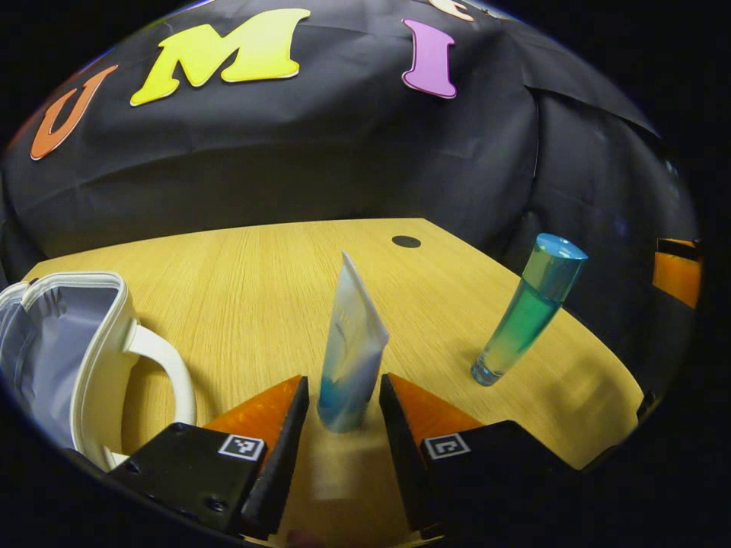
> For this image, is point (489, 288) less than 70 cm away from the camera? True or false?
true
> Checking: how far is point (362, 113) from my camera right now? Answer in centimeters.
around 35.8 cm
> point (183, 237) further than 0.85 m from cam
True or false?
false
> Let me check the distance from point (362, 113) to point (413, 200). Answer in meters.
around 0.242 m
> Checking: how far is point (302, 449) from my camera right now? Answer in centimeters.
around 10.8 cm
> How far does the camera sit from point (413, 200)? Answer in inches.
around 20.0 in
